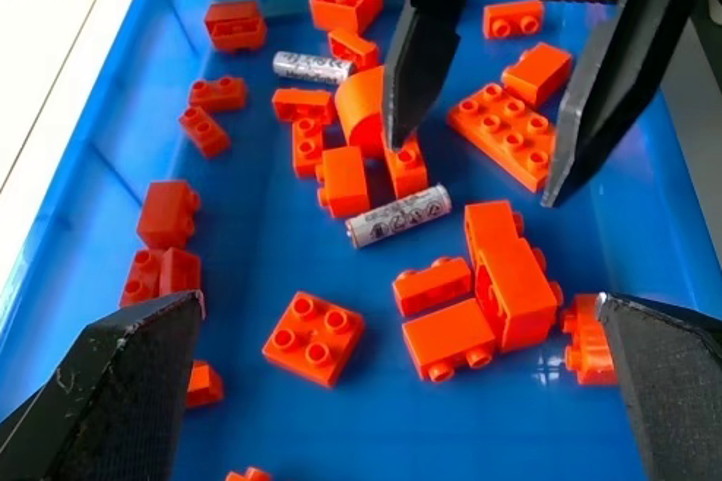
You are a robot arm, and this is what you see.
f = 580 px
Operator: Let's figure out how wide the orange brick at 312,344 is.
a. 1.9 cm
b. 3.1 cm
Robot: b.
